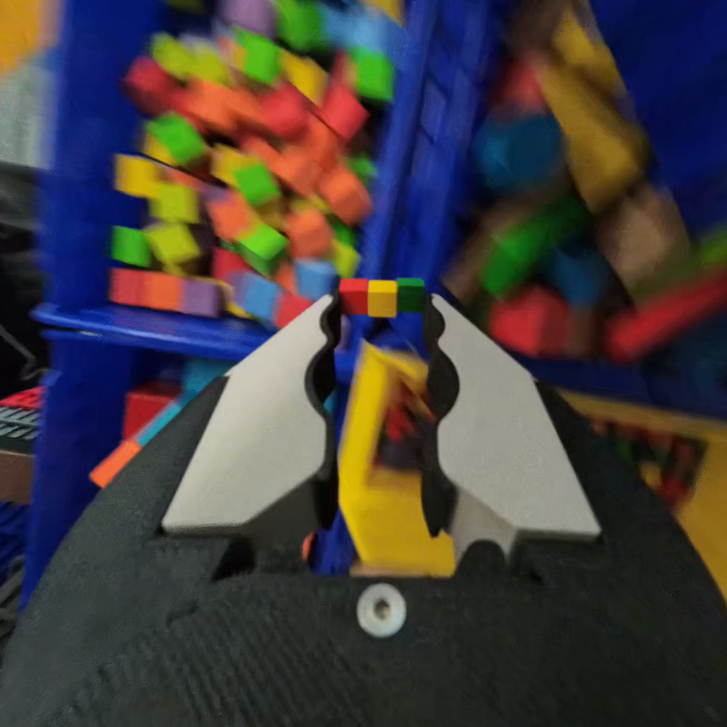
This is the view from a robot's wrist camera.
point column 527, row 197 camera distance: 194 mm.
point column 212, row 145 depth: 317 mm.
farther object (point column 127, row 42 | point column 457, row 246): Point column 127, row 42.
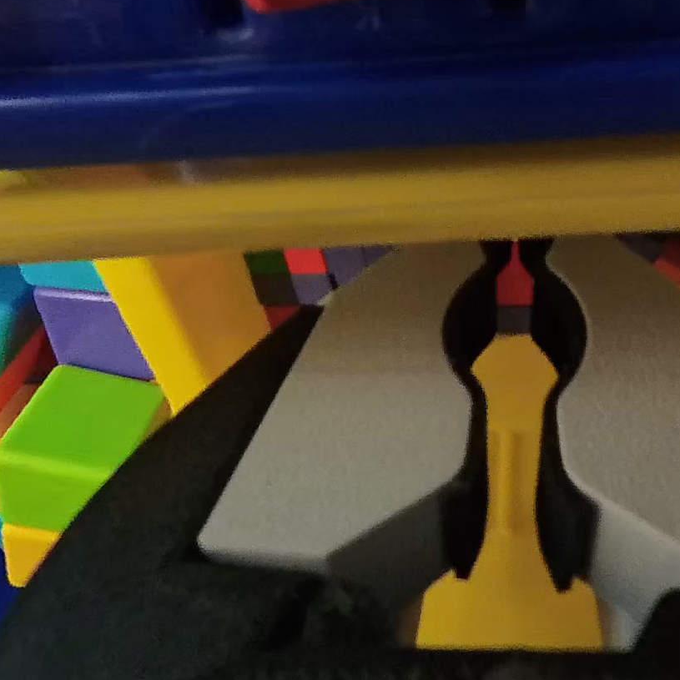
point column 545, row 45 camera distance: 65 mm.
point column 640, row 476 depth: 68 mm.
farther object (point column 516, row 203 | point column 375, row 330): Point column 375, row 330.
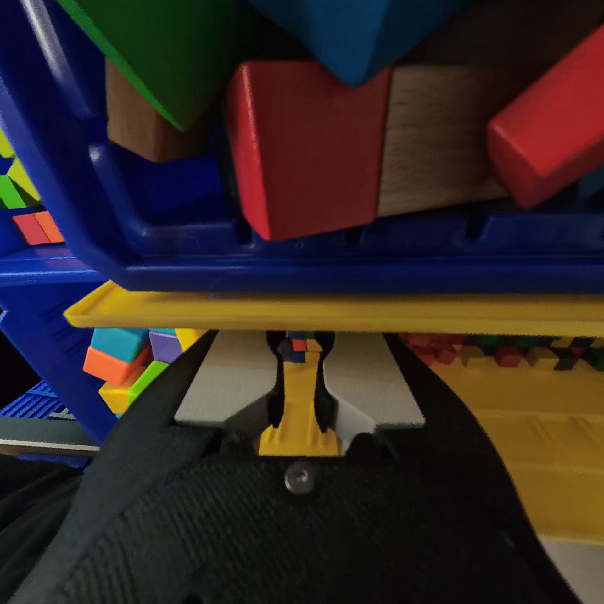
point column 548, row 517 camera distance: 105 mm.
point column 543, row 471 depth: 118 mm.
farther object (point column 194, row 389 | point column 526, row 441): Point column 526, row 441.
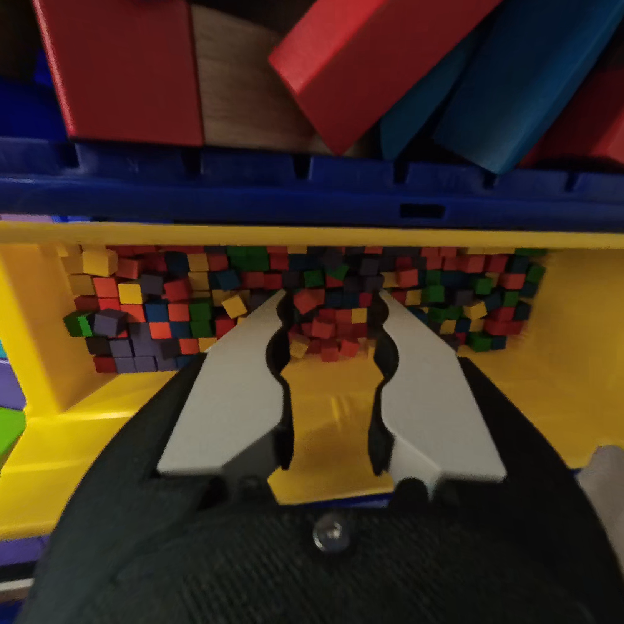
point column 7, row 397 camera distance: 221 mm.
point column 407, row 181 depth: 99 mm.
farther object (point column 551, row 604 | point column 185, row 314): Point column 185, row 314.
